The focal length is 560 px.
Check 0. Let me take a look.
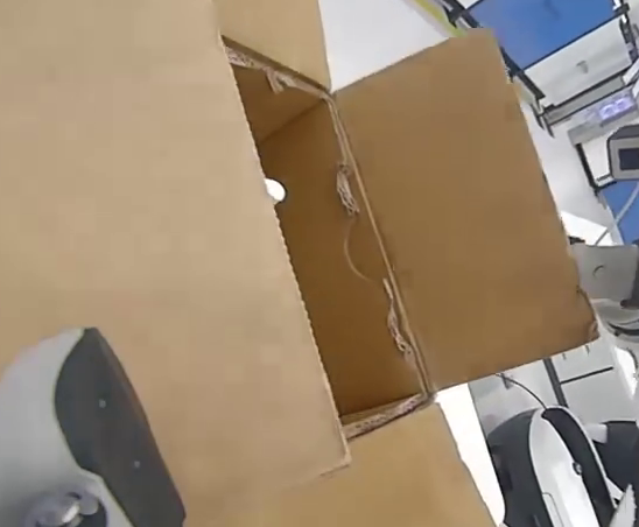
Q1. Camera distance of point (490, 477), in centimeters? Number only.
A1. 74

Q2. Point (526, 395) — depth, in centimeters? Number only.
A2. 244

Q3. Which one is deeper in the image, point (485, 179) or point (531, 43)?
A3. point (531, 43)

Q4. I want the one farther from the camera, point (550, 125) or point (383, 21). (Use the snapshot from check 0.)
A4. point (550, 125)

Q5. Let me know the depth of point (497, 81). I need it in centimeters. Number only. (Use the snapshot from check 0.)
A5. 40

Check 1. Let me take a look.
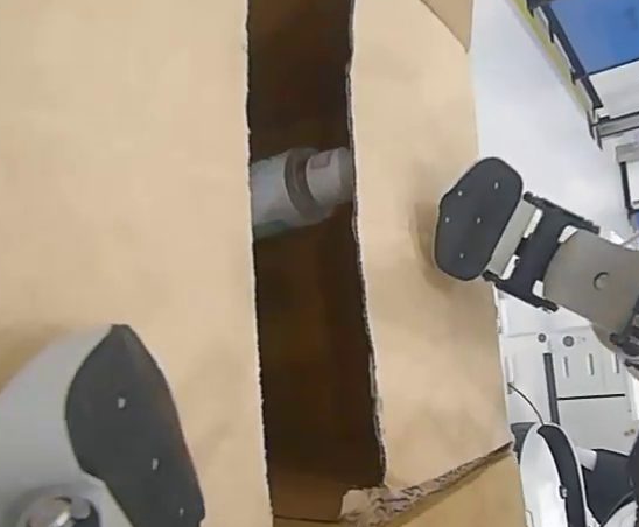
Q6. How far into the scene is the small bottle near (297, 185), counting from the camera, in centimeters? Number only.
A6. 29

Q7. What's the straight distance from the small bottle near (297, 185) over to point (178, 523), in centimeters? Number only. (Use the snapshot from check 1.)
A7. 21

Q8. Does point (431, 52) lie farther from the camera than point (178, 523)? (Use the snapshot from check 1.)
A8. Yes.

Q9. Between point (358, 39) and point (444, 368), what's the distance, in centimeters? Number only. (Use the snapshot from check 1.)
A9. 15

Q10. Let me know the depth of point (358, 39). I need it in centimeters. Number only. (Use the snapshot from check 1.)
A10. 24

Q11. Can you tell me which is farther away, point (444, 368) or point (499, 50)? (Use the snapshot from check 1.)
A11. point (499, 50)

